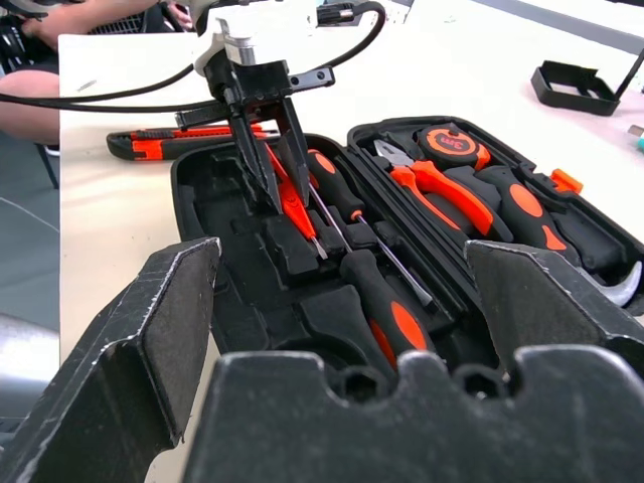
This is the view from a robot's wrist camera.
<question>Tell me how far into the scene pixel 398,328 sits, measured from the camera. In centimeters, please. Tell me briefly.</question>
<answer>Depth: 20.5 cm.</answer>
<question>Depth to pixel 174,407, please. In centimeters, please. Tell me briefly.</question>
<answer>About 6.6 cm.</answer>
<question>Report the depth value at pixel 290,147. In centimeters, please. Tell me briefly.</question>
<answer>It's 27.8 cm away.</answer>
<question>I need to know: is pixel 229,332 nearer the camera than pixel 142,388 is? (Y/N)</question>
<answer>N</answer>
